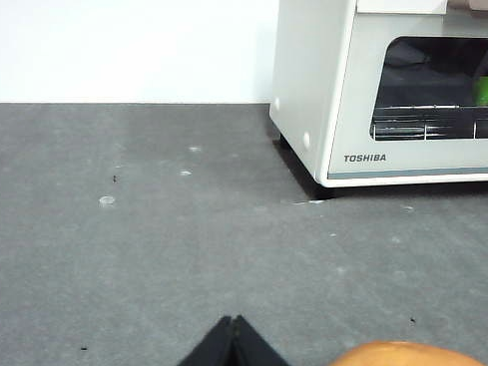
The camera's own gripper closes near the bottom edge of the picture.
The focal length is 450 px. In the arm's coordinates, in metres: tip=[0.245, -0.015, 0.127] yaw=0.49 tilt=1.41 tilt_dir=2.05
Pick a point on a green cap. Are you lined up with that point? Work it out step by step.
Green cap: at (487, 91)
Where the gripper would land if lowered vertically: below the image
Error right in the image ≈ 0.223 m
Error up in the image ≈ 0.320 m
Image right, in the arm's axes = (cos(yaw), sin(yaw)) = (cos(0.49), sin(0.49)) = (0.882, 0.471)
Image up, in the arm's axes = (-sin(yaw), cos(yaw)) = (-0.471, 0.882)
Move = error right * image right + error up * image up = 0.223 * (0.882, 0.471) + 0.320 * (-0.471, 0.882) = (0.046, 0.387) m
New position = tip + move = (0.245, -0.015) + (0.046, 0.387) = (0.291, 0.372) m
Distance to move = sqrt(0.046^2 + 0.387^2) = 0.390 m
Lined up (within 0.02 m)? 0.390 >= 0.02, so no
